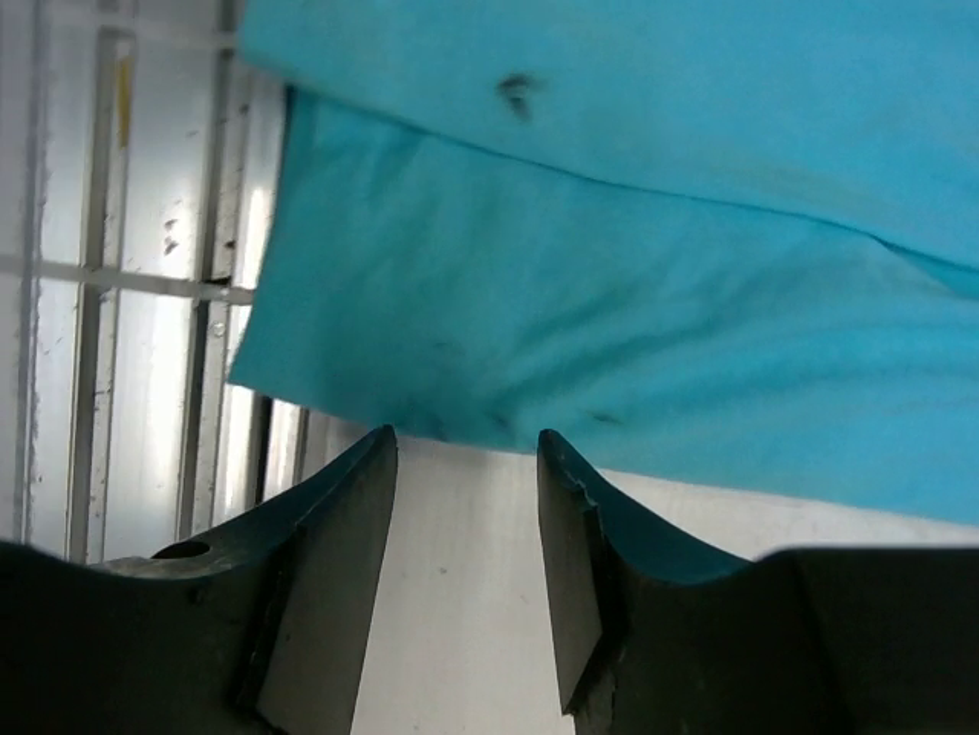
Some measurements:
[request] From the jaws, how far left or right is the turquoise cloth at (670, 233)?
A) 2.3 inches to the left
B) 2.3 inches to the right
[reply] B
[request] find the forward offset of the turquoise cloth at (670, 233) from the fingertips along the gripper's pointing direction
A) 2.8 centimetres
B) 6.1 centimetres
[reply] B
